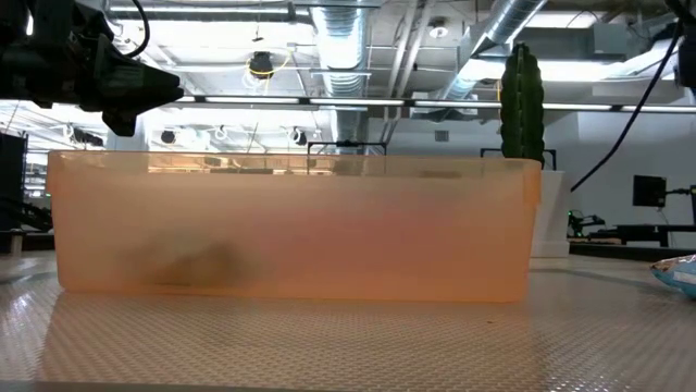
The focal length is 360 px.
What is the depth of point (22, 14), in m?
0.378
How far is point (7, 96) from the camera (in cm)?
36.5
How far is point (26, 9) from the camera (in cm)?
38.5
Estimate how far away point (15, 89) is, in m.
0.359
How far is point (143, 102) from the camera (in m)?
0.413
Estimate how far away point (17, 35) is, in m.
0.384
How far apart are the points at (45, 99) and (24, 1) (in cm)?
11.1
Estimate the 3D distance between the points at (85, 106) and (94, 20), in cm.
9.6
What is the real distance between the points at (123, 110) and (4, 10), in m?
0.137
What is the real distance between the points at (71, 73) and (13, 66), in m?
0.079
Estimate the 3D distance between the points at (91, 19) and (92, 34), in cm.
1.7
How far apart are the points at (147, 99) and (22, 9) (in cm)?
14.7
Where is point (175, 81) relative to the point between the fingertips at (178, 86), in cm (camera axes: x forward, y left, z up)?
-1.4, -0.3, 0.2
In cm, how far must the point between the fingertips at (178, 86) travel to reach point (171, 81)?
1.7
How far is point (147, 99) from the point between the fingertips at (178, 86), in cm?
4.0
